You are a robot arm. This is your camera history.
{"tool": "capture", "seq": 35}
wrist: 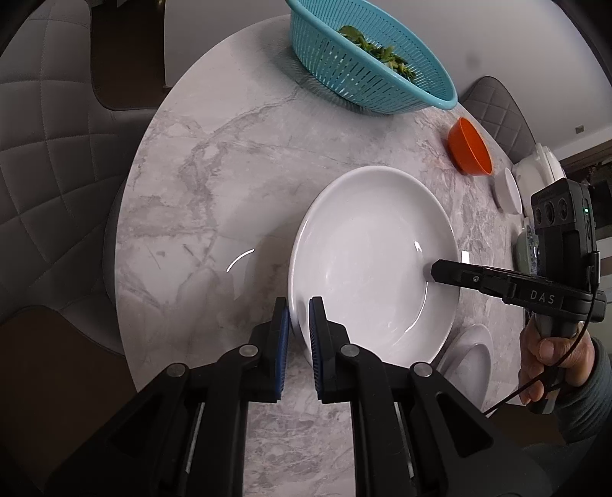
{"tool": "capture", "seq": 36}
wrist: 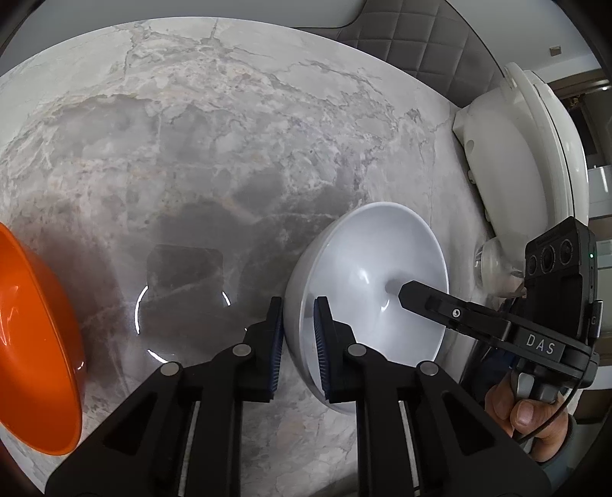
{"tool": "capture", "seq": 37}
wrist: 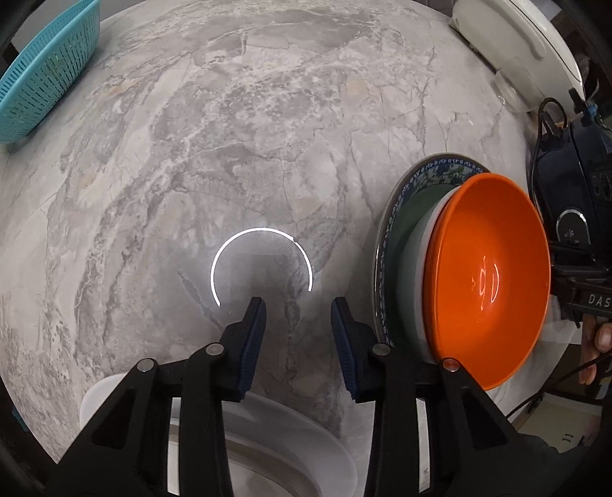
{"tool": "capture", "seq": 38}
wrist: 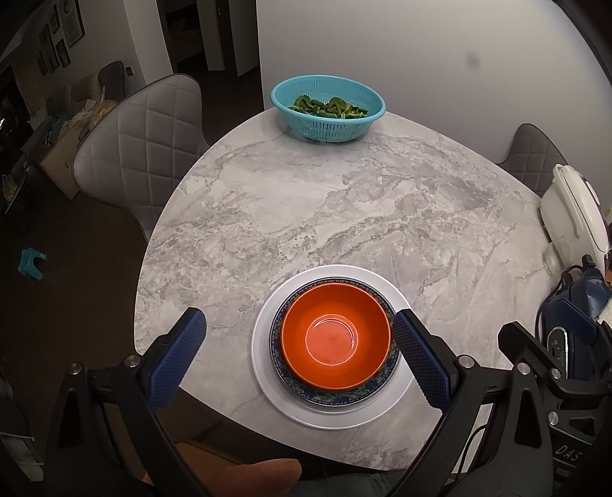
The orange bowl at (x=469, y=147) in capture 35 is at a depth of 264 mm.
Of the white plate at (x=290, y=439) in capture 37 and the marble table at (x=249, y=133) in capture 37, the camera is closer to the white plate.
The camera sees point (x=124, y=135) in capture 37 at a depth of 133 mm.
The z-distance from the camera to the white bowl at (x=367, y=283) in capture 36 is 146 mm.
